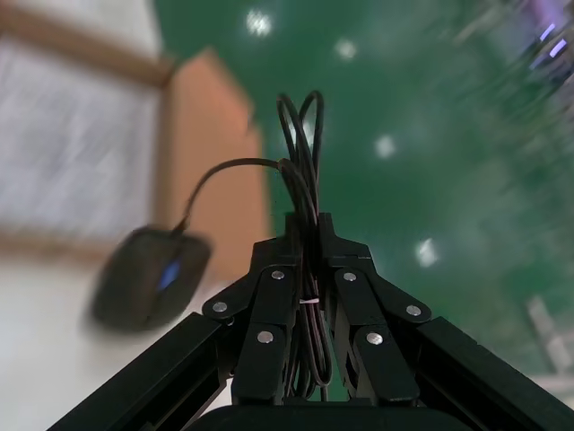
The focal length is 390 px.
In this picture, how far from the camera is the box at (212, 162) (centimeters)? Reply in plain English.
Looks like 43.9 centimeters.

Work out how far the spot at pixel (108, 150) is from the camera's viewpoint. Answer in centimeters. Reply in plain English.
I'd say 39.3 centimeters.

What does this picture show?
A black gripper is holding a bundled black cable, with a dark device hanging from it that looks like a computer mouse.

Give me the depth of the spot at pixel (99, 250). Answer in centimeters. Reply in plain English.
Somewhere near 32.2 centimeters.

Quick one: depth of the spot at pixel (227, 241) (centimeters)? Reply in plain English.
The depth is 40.9 centimeters.

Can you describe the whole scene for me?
Black gripper jaws reach in from the bottom and pinch a looped, tied black cable, with a dark mouse-like device dangling on the left. Behind it, out of focus, are an open brown cardboard box with a pale inside and a white surface. The rest of the background is mostly a shiny green floor with bright reflections.

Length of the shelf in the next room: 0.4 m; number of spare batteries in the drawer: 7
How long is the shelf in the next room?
The shelf in the next room is 0.4 m long.

